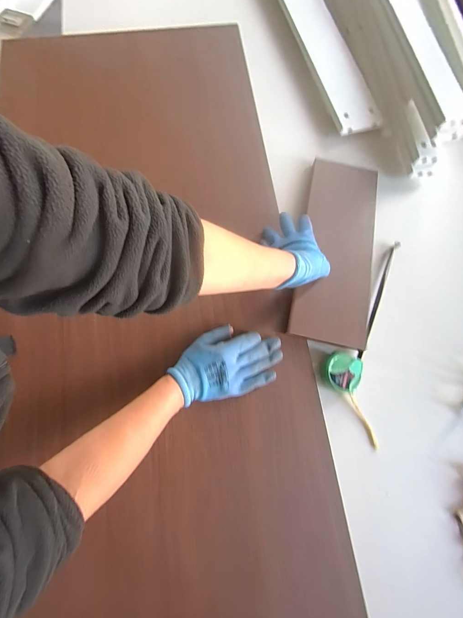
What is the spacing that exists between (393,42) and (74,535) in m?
1.062

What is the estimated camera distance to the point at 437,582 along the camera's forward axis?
1.487 ft

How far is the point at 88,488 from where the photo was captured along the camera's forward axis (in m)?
0.307

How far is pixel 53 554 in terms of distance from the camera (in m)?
0.257

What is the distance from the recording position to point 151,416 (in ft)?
1.266

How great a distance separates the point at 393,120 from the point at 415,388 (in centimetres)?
59.7

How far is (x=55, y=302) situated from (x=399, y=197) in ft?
2.356

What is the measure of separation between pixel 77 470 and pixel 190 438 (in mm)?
284

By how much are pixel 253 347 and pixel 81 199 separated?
356 mm

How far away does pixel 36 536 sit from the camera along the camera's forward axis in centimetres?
24.1

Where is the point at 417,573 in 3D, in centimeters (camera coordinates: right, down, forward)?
(30.1, 42.7, 45.9)

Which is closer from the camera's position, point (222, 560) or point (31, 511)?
point (31, 511)

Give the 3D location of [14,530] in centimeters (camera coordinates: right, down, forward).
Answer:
(-17.9, 18.2, 22.7)

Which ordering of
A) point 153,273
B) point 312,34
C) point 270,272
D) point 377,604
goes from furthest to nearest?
1. point 312,34
2. point 377,604
3. point 270,272
4. point 153,273

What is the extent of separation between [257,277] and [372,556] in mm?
498

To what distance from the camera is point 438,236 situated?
0.651 metres

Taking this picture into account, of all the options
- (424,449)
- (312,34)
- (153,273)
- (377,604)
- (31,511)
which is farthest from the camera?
(312,34)

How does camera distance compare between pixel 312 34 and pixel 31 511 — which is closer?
pixel 31 511

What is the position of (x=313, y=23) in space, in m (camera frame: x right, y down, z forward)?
(0.219, -0.770, 0.745)

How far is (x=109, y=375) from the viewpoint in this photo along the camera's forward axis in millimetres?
473

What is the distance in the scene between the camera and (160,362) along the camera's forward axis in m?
0.492

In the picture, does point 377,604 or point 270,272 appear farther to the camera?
point 377,604

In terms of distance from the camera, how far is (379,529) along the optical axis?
483 mm
